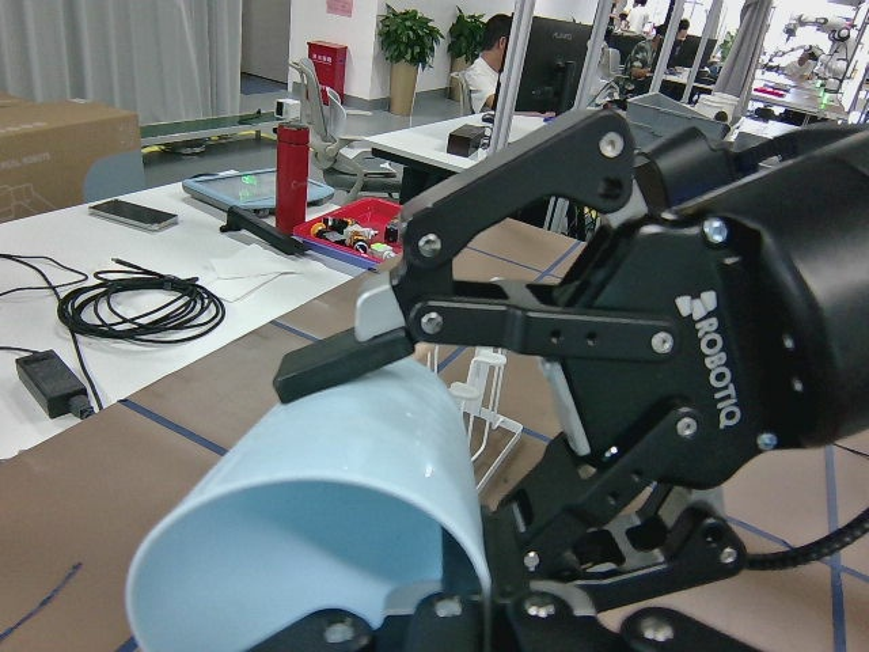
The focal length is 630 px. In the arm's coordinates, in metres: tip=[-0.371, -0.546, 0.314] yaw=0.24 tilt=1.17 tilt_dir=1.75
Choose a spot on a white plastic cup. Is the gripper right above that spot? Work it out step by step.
White plastic cup: at (323, 510)
Spot straight below the gripper: (486, 554)
Gap right in the picture ≈ -0.045 m
Gap up in the picture ≈ 0.026 m
Picture right, in the arm's axes = (cos(yaw), sin(yaw)) = (cos(0.24), sin(0.24)) = (0.971, 0.238)
Picture up, in the arm's axes = (-sin(yaw), cos(yaw)) = (-0.238, 0.971)
Move = gap right × picture right + gap up × picture up = -0.045 × (0.971, 0.238) + 0.026 × (-0.238, 0.971) = (-0.050, 0.015) m
Target = tip + move = (-0.371, -0.546) + (-0.050, 0.015) = (-0.421, -0.531) m
Distance to move = √((-0.050)² + 0.015²) = 0.052 m
Lined up (within 0.02 m)? 0.052 ≥ 0.02, so no
